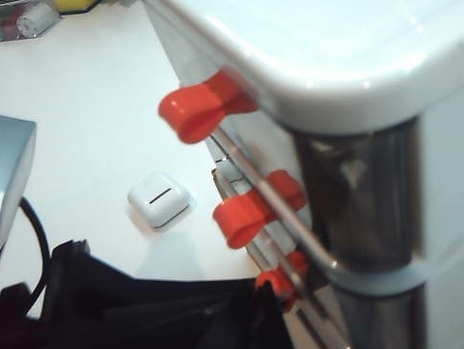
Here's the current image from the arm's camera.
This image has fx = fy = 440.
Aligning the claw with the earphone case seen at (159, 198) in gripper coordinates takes 11.8 centimetres left and 17.5 centimetres down.
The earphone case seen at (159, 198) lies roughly 31.6 centimetres from the fingertips.
